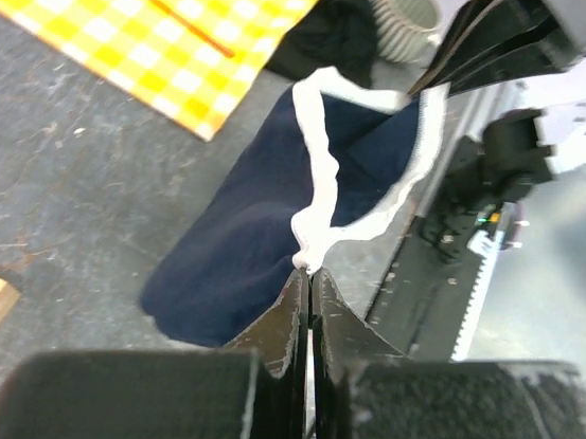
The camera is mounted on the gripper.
viewer distance to the spot at <132, 79>	45.1cm
viewer distance to the spot at <371, 307>	46.2cm
viewer distance to the spot at <59, 11>	45.2cm
viewer distance to the spot at <390, 126>	26.4cm
